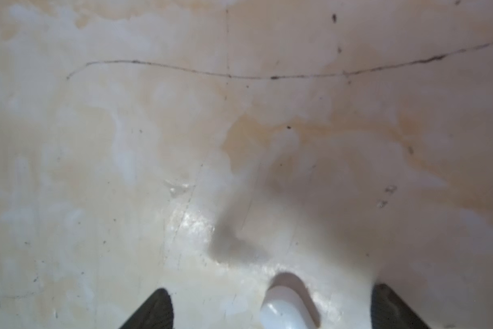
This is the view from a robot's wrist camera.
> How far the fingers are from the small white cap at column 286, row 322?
1.4 cm
